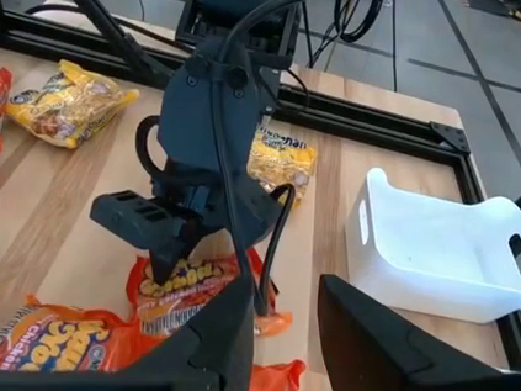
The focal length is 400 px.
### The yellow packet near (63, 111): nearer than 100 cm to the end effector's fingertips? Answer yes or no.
Yes.

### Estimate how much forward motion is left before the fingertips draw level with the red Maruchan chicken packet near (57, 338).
15.1 cm.

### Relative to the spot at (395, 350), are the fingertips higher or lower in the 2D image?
Higher.

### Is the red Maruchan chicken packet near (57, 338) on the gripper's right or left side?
Left.

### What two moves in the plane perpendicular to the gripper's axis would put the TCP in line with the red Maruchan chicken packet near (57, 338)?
15.6 cm left / 12.8 cm down.

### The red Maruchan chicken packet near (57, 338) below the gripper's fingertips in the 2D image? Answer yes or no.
Yes.

